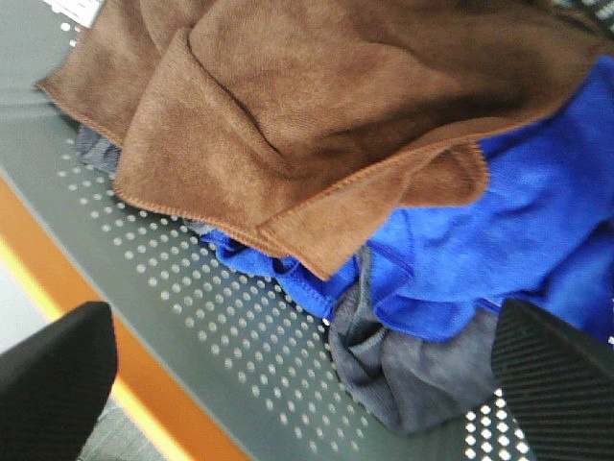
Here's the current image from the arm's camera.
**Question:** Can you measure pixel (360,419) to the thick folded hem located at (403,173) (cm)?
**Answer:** 15.5cm

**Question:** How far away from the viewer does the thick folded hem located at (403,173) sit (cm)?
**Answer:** 23.6cm

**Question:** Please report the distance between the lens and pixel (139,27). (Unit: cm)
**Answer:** 28.4cm

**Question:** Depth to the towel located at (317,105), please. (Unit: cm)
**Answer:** 24.5cm

